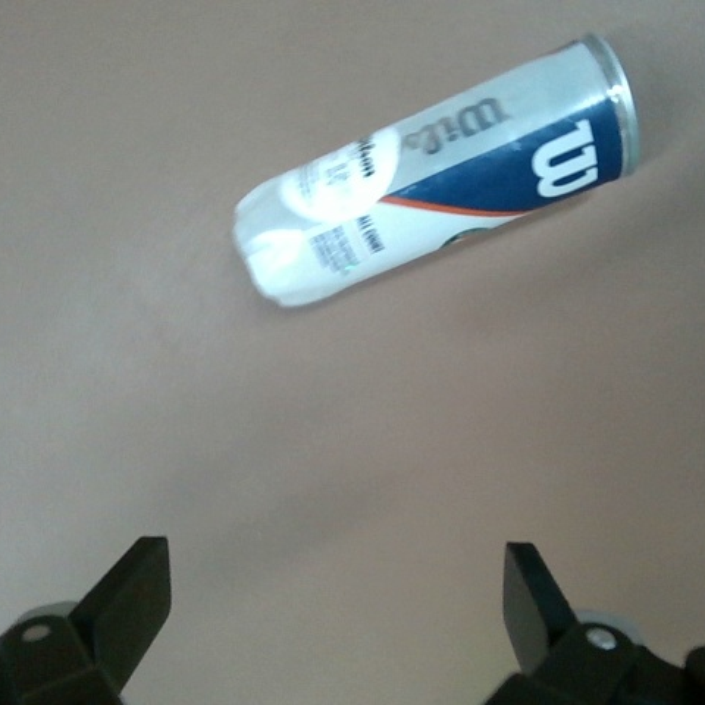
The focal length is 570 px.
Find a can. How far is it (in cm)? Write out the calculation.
Location: (542, 132)
Endpoints: (247, 265), (631, 95)
Apparent size = √((631 - 247)² + (265 - 95)²) = 420 px
Real size ≈ 21.1 cm
Distance = focal length · real size / apparent size = 570 · 21.1 / 420 = 28.6 cm
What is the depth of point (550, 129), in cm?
27.5
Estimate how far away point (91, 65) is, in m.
0.360
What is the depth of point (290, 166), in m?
0.366
